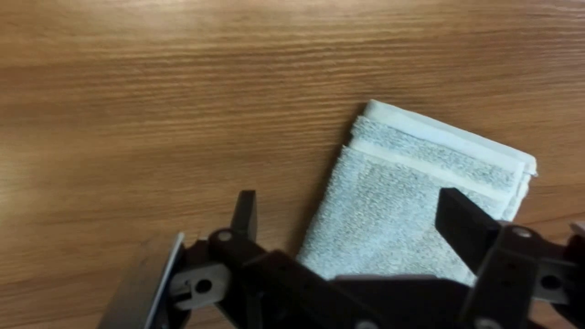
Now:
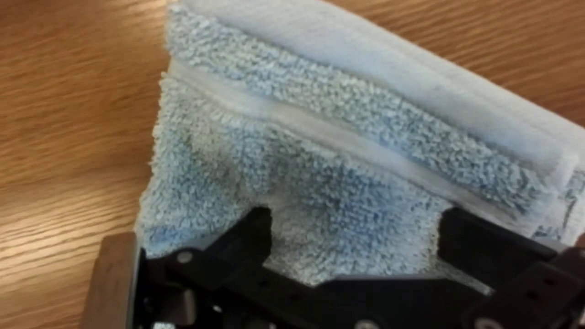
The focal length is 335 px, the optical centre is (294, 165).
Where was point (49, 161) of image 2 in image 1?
[77, 198]
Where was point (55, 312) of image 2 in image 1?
[55, 293]
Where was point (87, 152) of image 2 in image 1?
[105, 196]
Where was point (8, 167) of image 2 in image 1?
[46, 199]
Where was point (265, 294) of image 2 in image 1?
on the gripper
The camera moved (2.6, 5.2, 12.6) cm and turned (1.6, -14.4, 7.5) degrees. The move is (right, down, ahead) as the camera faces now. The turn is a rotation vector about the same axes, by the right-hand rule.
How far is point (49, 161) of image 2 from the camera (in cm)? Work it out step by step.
Same point in image 1: (77, 198)
Lens distortion: small
With the camera's turn undone = (77, 198) rotated by (-1.6, 14.4, -7.5) degrees = (187, 223)
Shift in x = 187 − 49 = 138 px
Pixels from centre = 187 − 294 = -107 px
Depth = (focal length × move right − pixels from centre × move ahead) / shift = (335 × 2.6 − (-107) × 12.6) / 138 = (871 − (-1348.2)) / 138 = 2219.2 / 138 = 16.1 cm
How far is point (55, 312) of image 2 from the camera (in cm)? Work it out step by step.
Same point in image 1: (55, 293)
Lens distortion: small
With the camera's turn undone = (55, 293) rotated by (-1.6, 14.4, -7.5) degrees = (179, 309)
Shift in x = 179 − 55 = 124 px
Pixels from centre = 179 − 294 = -115 px
Depth = (focal length × move right − pixels from centre × move ahead) / shift = (335 × 2.6 − (-115) × 12.6) / 124 = (871 − (-1449)) / 124 = 2320 / 124 = 18.7 cm
